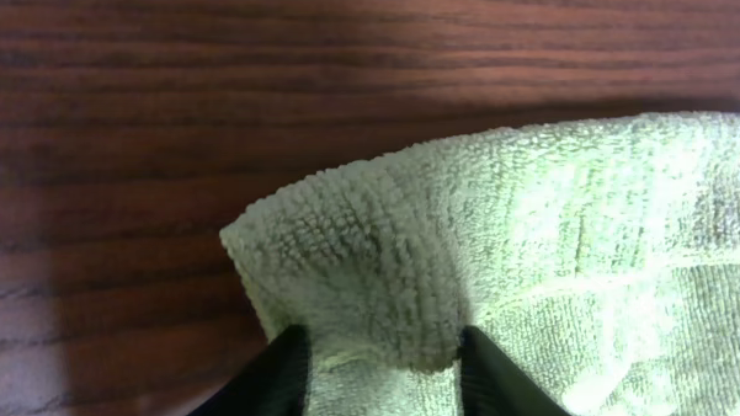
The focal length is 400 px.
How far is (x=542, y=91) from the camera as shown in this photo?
12.4 centimetres

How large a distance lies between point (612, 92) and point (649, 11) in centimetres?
3.6

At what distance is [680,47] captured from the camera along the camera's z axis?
0.487 feet

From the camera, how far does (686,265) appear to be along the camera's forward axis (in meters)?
0.135

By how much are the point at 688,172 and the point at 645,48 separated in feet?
0.159

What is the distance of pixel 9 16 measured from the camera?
0.075 m

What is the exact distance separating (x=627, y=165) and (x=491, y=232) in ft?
0.167

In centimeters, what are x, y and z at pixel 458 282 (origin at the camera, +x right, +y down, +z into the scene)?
(2.2, 1.9, 10.1)

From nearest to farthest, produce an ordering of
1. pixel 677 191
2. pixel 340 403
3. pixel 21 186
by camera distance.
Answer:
1. pixel 21 186
2. pixel 340 403
3. pixel 677 191

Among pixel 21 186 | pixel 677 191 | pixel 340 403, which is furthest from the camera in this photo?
pixel 677 191

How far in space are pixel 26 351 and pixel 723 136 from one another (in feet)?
0.659

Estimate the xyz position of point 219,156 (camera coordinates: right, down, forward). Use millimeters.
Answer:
(-34, -12, 91)

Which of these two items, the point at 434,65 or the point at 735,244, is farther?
the point at 735,244

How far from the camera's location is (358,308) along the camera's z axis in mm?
94

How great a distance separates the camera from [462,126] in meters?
0.114

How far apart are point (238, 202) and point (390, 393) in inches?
2.49

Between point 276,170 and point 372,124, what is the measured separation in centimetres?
2.7

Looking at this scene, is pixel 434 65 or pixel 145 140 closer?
pixel 145 140

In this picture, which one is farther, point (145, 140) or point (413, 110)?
point (413, 110)

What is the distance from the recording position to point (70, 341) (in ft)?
0.271

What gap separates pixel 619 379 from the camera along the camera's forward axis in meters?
0.136

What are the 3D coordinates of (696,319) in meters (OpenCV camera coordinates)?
(0.119, 0.041, 0.141)

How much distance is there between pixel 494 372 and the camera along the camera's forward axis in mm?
69
